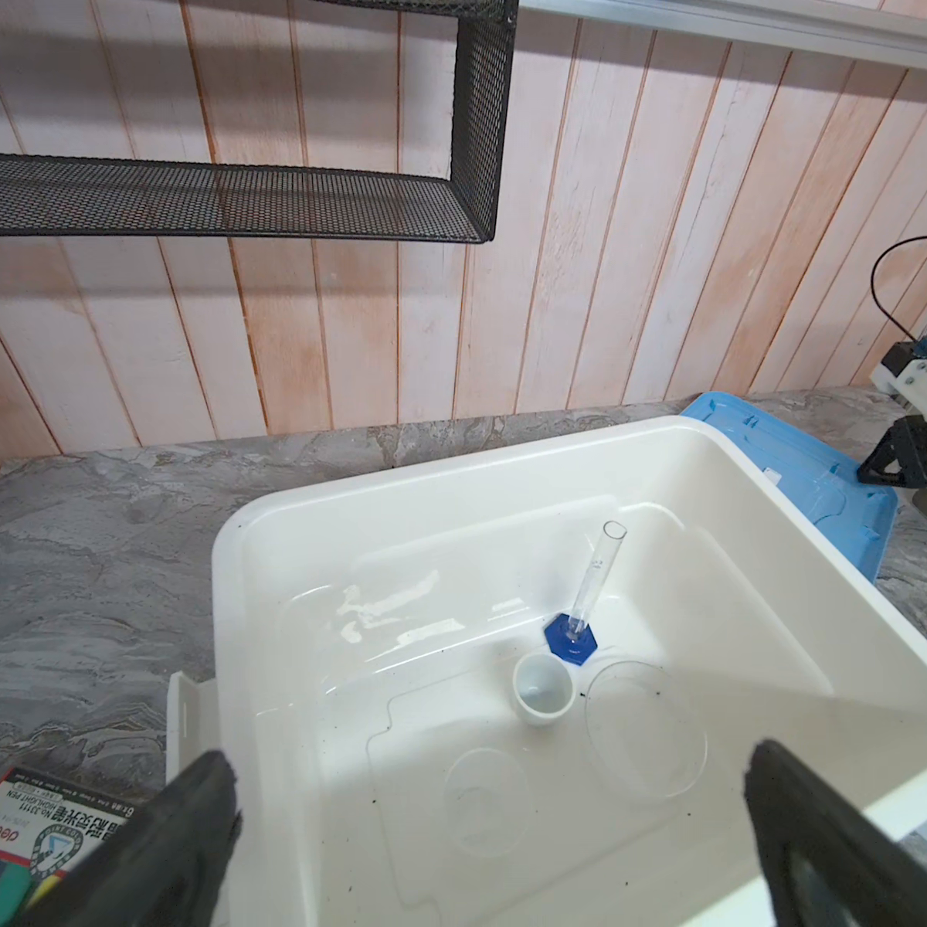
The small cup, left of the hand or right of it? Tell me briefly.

My answer: right.

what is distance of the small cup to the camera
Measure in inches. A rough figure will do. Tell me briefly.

Somewhere near 15 inches.

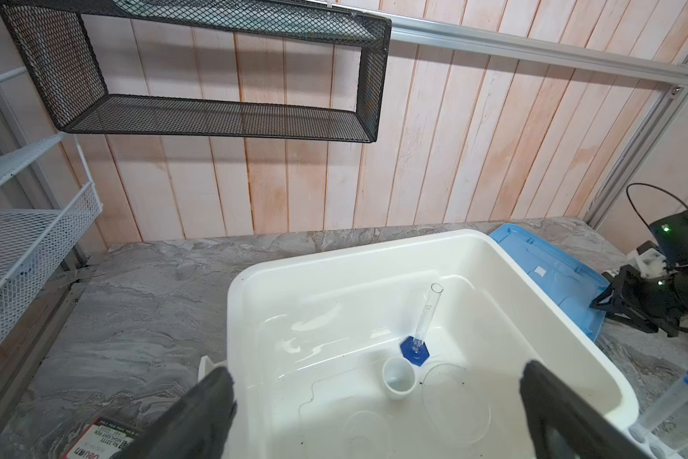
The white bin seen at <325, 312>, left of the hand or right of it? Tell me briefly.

My answer: left.

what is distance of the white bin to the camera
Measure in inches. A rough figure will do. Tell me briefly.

Somewhere near 14 inches.

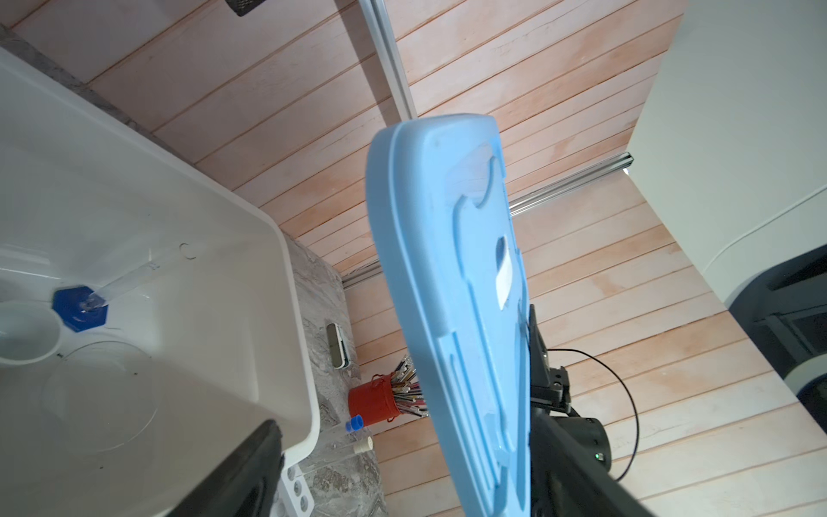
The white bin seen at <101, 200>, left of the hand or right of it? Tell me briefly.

My answer: left.

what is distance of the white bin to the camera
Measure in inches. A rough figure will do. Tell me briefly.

Somewhere near 9 inches.

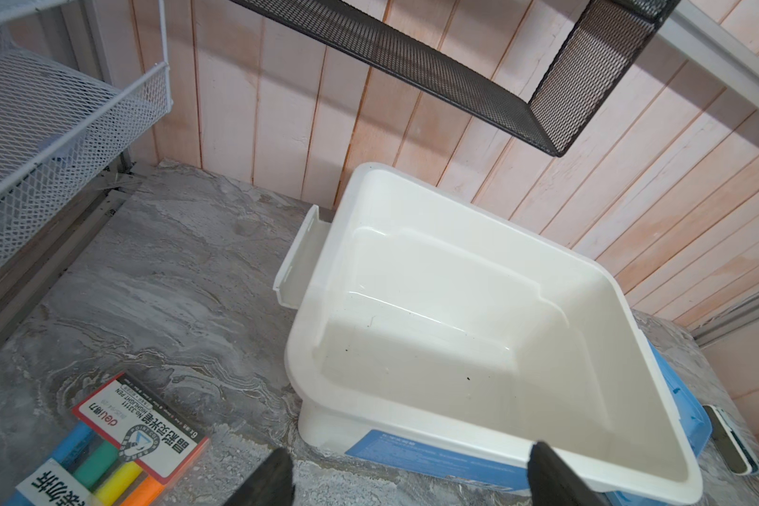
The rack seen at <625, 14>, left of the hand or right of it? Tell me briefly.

My answer: right.

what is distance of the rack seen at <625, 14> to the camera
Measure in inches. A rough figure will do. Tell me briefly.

Somewhere near 10 inches.

